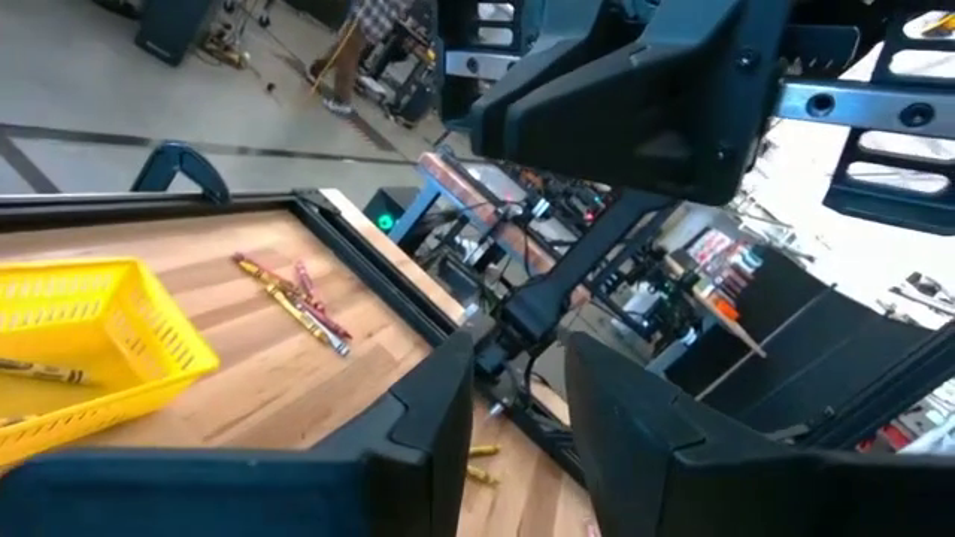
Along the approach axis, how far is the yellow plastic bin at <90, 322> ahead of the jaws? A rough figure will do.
~23 cm

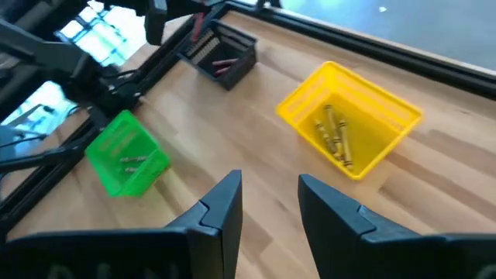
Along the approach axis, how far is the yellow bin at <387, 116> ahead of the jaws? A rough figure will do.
~23 cm

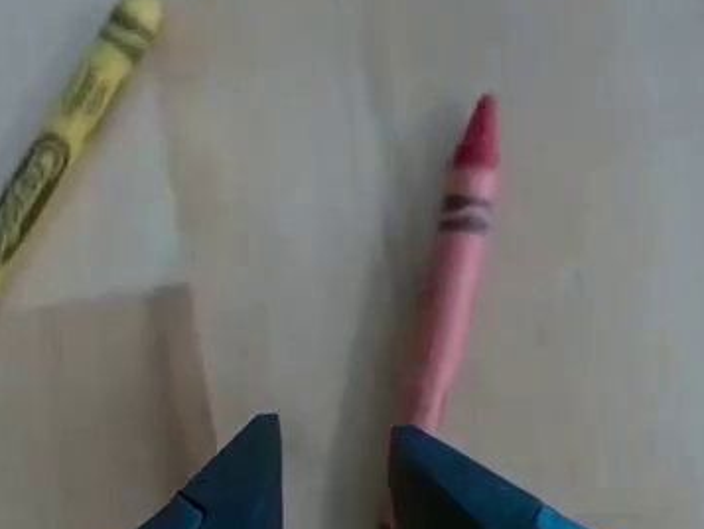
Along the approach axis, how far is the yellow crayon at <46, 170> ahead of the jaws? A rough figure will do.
~3 cm

